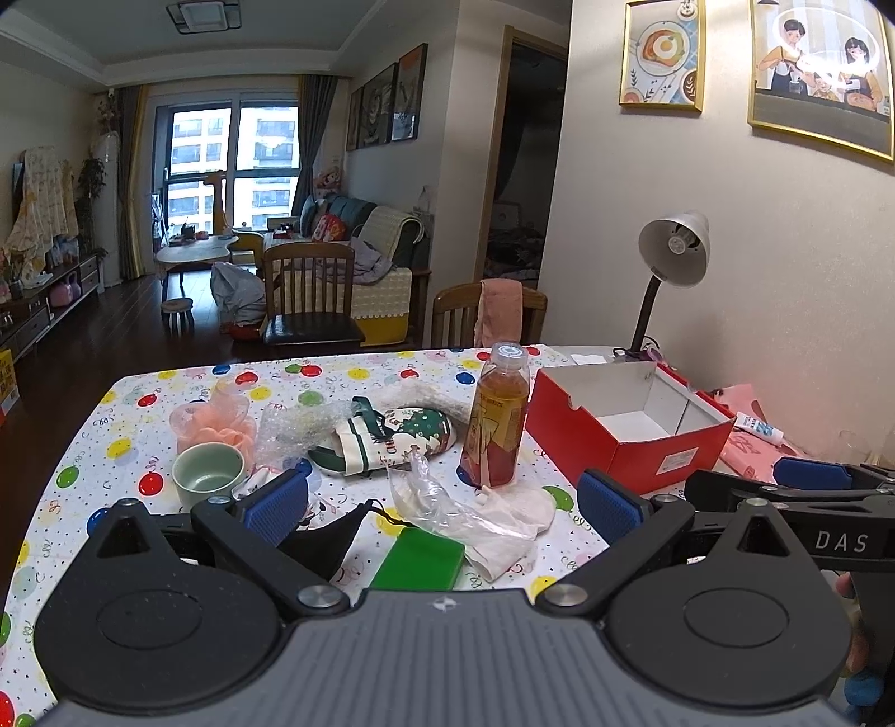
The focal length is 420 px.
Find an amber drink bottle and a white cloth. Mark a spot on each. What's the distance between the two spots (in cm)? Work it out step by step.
Amber drink bottle: at (495, 417), depth ≈ 47.1 cm
White cloth: at (512, 518), depth ≈ 45.1 cm
Gap in the image plane ≈ 11.6 cm
Depth gap = 47.1 - 45.1 = 2.0 cm
Distance = √(gap in the image plane² + depth gap²) = √(11.6² + 2.0²) = 11.8 cm
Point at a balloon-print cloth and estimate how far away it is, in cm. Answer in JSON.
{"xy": [135, 448], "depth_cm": 47.6}
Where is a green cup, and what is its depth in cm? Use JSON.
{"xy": [208, 478], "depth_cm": 41.6}
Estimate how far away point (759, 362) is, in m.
0.731
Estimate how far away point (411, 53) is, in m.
2.169
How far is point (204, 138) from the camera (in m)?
3.512
